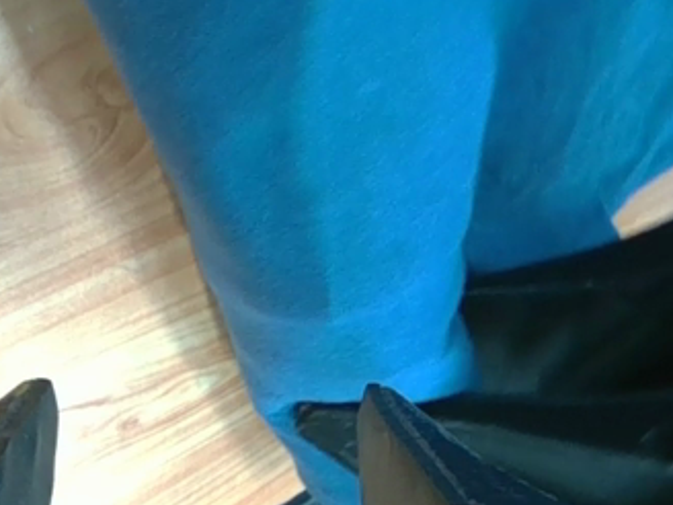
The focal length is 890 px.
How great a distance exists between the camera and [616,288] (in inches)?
8.91

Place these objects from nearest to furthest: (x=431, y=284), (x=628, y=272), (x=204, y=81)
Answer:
1. (x=204, y=81)
2. (x=431, y=284)
3. (x=628, y=272)

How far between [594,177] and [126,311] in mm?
167

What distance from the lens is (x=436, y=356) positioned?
0.201 meters

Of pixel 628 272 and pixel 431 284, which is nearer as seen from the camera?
pixel 431 284

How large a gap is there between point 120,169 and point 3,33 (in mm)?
41

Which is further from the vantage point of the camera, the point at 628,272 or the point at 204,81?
the point at 628,272

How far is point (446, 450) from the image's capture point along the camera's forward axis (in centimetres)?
11.4

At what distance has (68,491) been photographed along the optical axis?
0.723ft

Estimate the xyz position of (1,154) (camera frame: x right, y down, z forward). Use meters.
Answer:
(-0.065, -0.019, 0.164)

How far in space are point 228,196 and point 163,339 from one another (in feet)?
0.264

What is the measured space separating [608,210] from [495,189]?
0.059 metres

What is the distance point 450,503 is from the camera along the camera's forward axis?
0.094 m

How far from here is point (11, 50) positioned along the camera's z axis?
156 mm

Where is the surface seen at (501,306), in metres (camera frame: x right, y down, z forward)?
(0.041, 0.014, 0.232)

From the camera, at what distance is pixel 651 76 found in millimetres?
290

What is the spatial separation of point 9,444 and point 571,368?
0.510 feet

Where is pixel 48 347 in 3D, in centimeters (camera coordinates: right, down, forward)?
(-6.6, 2.2, 19.4)

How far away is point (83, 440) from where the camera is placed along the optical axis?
216 mm

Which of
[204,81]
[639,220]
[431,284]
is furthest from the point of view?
[639,220]

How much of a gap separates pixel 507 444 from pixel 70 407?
3.99 inches

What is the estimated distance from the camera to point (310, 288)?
0.166 metres
